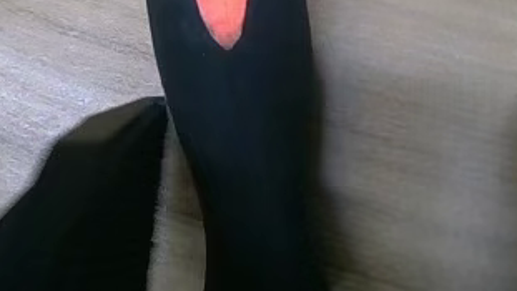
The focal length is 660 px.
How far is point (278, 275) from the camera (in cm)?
9.1
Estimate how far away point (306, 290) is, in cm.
9.1
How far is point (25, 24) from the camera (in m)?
0.118
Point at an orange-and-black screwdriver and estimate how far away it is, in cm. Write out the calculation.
Position in the image: (225, 70)
Edge pixels: (173, 116), (312, 96)
Size in pixels = √((312 - 173)² + (116 - 96)²) = 140 px
Actual size ≈ 2.1 cm
Depth = focal length × actual size / size in pixels = 660 × 2.1 / 140 = 9.9 cm
